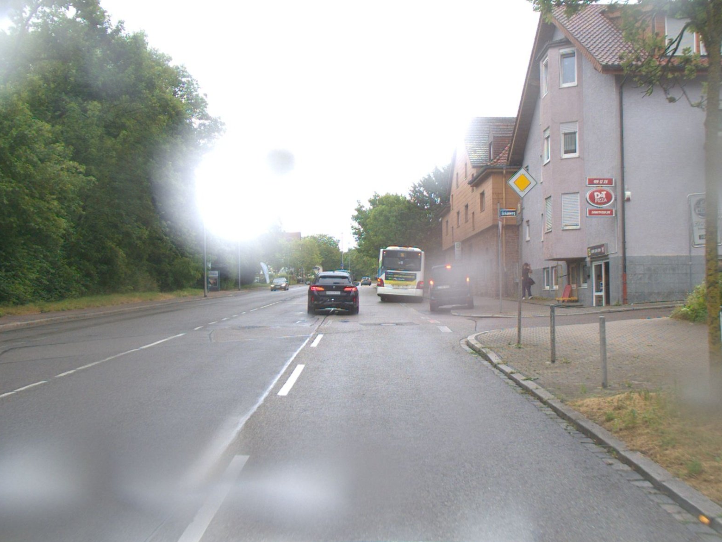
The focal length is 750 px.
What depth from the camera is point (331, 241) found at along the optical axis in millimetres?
26535

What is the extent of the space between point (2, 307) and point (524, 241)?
83.9ft

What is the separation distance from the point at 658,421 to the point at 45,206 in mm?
27271

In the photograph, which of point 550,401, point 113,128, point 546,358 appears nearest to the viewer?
point 550,401

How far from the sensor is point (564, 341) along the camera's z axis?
1440 centimetres

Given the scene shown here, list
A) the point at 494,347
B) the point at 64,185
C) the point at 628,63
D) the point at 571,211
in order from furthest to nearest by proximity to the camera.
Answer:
the point at 64,185 → the point at 571,211 → the point at 494,347 → the point at 628,63

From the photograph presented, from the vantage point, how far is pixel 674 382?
28.6 feet

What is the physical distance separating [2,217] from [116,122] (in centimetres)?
1220

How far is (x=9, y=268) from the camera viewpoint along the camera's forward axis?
30.6 meters

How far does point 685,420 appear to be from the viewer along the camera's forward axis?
6545 mm

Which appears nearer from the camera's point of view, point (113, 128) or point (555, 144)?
point (555, 144)

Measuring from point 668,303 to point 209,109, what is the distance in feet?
175

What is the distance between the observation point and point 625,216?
2609cm

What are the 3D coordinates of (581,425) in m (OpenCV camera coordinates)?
(2.24, 1.50, 7.56)

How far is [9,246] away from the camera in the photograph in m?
29.7

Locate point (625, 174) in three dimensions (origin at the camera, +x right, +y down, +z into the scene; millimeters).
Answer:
(9341, -3238, 26150)

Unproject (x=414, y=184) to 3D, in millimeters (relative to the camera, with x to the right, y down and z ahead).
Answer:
(4749, -7274, 65529)

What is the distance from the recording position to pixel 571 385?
962cm

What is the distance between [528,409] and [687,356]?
4.79 metres

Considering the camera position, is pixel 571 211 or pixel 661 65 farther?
pixel 571 211

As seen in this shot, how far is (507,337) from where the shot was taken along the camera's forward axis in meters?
15.5

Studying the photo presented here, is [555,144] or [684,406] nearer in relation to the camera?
[684,406]

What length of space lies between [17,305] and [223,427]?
98.3 ft
